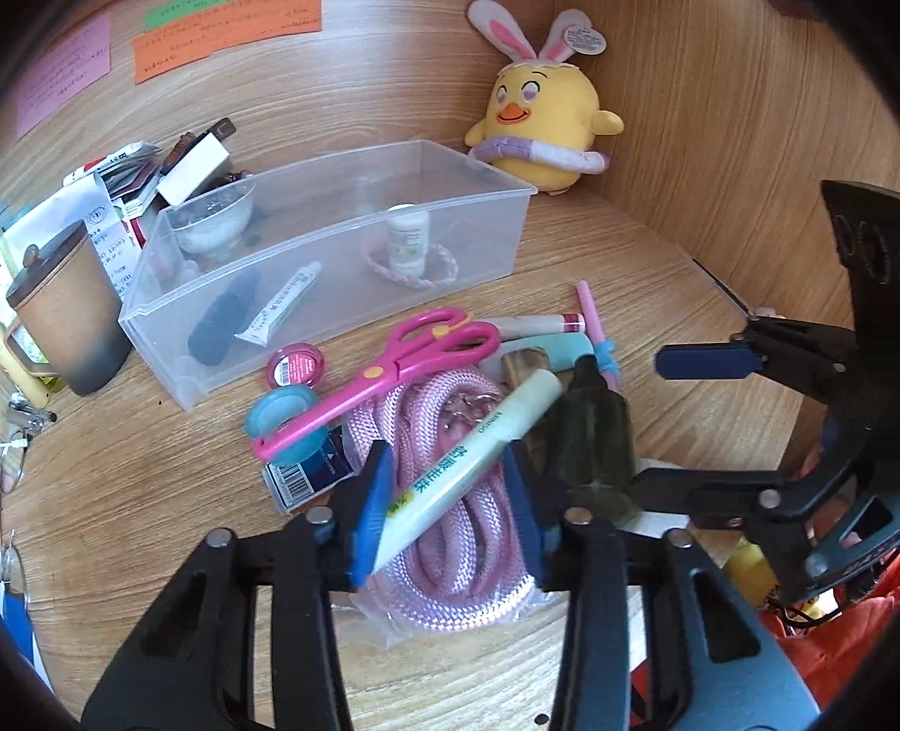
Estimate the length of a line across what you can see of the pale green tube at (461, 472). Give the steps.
Physical span ~ 1.5 cm
Opposite edges: (446, 455), (474, 485)
Span in the image = sqrt((474 - 446)**2 + (485 - 455)**2) = 41 px
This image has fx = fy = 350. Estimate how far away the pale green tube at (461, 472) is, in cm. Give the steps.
Distance = focal length * physical span / span in the image = 350 * 1.5 / 41 = 12.8 cm
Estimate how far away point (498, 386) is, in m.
0.165
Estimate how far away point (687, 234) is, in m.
0.314
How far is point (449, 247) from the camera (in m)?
0.207
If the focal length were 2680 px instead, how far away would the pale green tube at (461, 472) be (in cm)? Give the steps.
Distance = focal length * physical span / span in the image = 2680 * 1.5 / 41 = 98.0 cm
